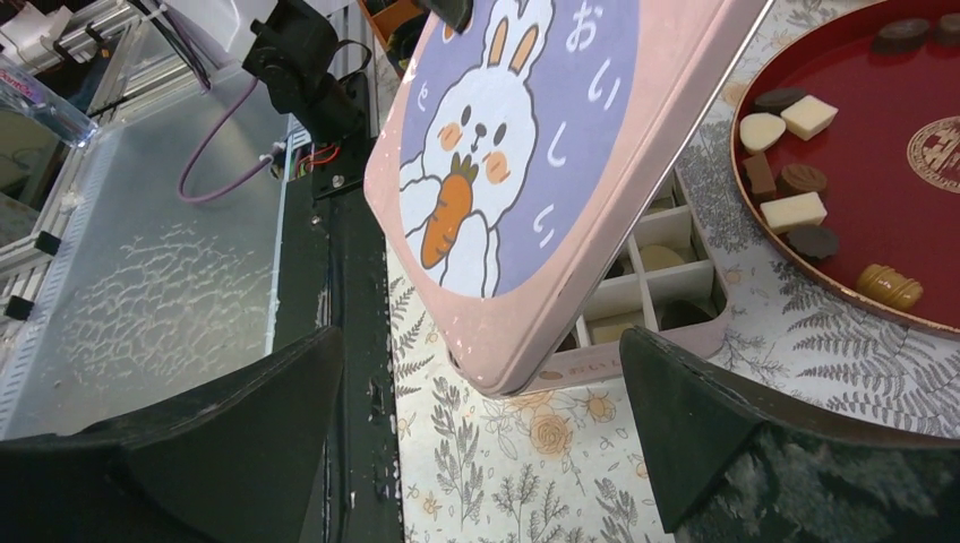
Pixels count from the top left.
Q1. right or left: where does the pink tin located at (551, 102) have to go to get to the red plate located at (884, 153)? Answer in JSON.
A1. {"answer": "right"}

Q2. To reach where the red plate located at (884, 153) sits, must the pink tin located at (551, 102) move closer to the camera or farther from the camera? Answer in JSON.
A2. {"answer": "farther"}

